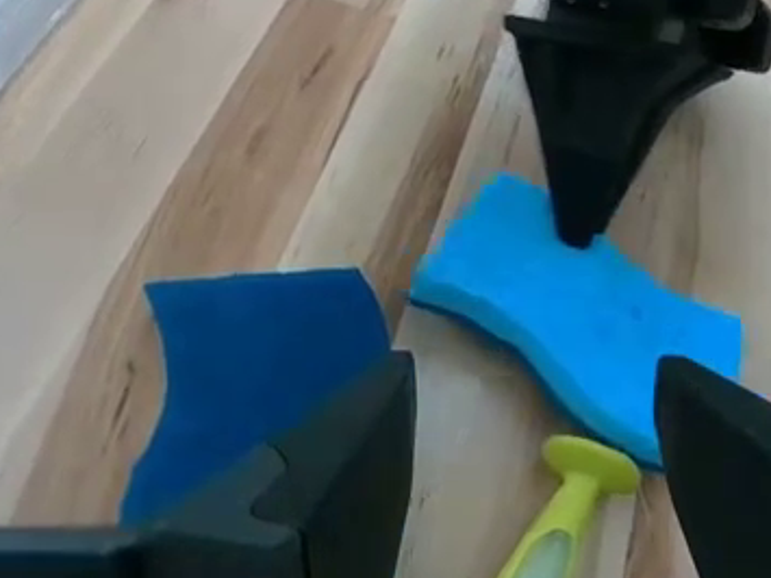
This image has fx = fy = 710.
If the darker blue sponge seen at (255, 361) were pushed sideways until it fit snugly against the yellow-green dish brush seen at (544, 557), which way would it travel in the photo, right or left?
Right

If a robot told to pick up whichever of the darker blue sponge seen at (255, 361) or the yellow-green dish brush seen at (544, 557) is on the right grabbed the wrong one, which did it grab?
The darker blue sponge

